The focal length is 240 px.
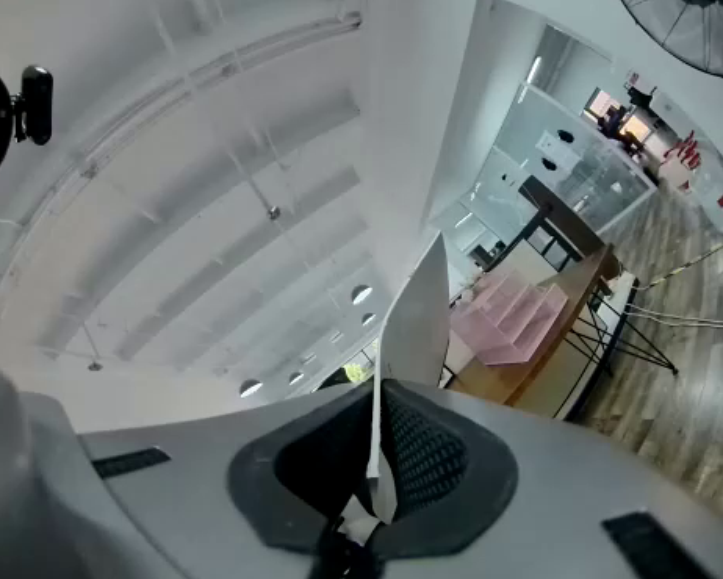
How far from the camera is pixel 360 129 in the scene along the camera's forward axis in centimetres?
297.5

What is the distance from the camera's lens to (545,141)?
2.537 m

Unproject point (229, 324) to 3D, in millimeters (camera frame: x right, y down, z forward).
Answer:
(-2847, 796, 4811)

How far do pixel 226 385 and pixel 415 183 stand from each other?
648.6 centimetres

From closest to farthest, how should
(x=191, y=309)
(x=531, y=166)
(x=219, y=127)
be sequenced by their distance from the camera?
(x=219, y=127), (x=531, y=166), (x=191, y=309)

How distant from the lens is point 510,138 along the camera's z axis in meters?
2.982

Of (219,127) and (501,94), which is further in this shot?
(501,94)

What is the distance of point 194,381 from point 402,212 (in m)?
5.898

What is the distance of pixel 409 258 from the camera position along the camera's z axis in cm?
483.5

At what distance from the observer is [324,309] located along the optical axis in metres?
6.635

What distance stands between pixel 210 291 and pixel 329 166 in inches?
115.01

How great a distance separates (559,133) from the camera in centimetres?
228.1

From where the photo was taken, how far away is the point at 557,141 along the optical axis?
2377mm

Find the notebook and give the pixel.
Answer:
(415,323)

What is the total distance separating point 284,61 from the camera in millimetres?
1692

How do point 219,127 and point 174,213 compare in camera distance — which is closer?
point 219,127

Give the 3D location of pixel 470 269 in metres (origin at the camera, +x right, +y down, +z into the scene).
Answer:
(1.914, -0.322, 3.883)

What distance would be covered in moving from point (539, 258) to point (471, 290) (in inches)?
27.51
